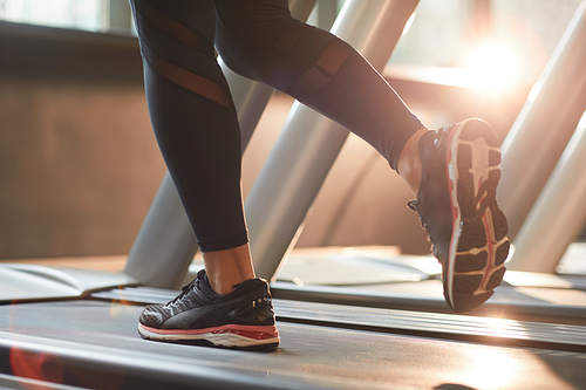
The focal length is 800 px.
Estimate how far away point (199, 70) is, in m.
1.139
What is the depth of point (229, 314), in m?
1.198
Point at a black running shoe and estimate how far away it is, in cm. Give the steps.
Location: (463, 210)
Endpoints: (456, 125), (472, 308)
Size in pixels = √((472 - 456)² + (308 - 125)²) = 184 px
True size ≈ 25.0 cm
Depth = focal length × true size / size in pixels = 800 × 25.0 / 184 = 108.7 cm
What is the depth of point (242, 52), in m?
1.195
